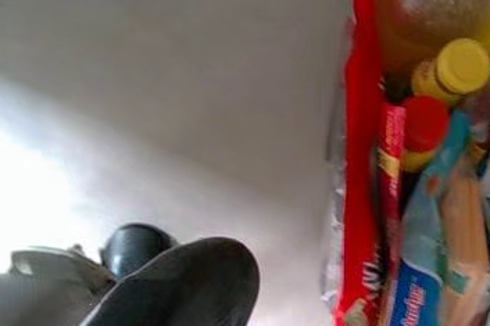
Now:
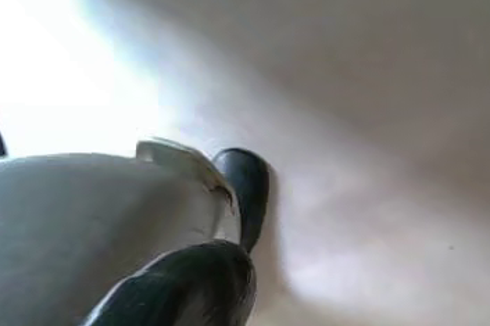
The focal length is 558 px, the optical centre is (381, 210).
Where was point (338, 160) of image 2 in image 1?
[242, 223]
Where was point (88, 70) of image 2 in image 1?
out of view
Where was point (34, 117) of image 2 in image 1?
out of view
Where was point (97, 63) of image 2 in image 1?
out of view
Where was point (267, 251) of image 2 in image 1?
out of view
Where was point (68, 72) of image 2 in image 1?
out of view
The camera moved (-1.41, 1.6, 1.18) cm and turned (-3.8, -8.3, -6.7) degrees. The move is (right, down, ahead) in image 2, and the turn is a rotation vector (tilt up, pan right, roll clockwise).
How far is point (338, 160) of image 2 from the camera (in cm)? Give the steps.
Same point in image 1: (242, 223)
Lens distortion: small
Corrected for the turn = (242, 223) rotated by (3.8, 8.3, 6.7) degrees = (327, 175)
Disparity in y = 175 - 160 = 15 px
Pixels from centre = 175 - 210 = -35 px
Depth = (focal length * move down - pixels from centre * move ahead) / disparity = (558 * 1.6 - (-35) * 1.18) / 15 = (892.8 - (-41.3)) / 15 = 934.1 / 15 = 62.3 cm
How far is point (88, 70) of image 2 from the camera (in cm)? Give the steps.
Same point in image 1: out of view, so can't triangulate
Estimated depth ≈ 57.9 cm
